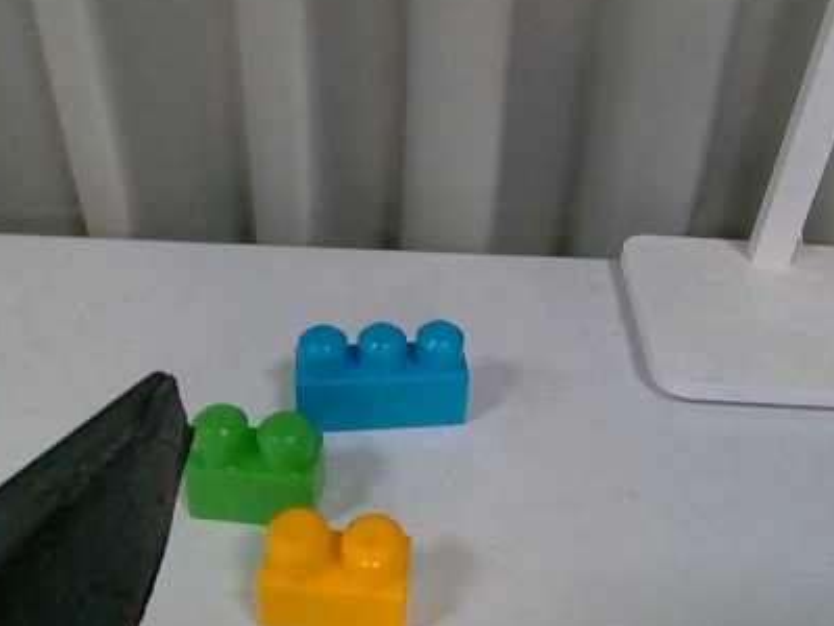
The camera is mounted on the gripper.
Should a gripper that must stay clear of the blue brick at pixel <378, 382> avoid moving left from the green brick at pixel <247, 474>, as seen by the camera? Format: JSON
Answer:
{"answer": "no"}
With the origin at the blue brick at pixel <378, 382> and x increasing to the left in the image, is the green brick at pixel <247, 474>'s x coordinate positive or negative? Format: JSON
Answer:
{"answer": "positive"}
If the picture were flipped upside down, would the yellow block at pixel <330, 585> be above the green brick at pixel <247, 474>? Format: JSON
Answer:
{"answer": "yes"}
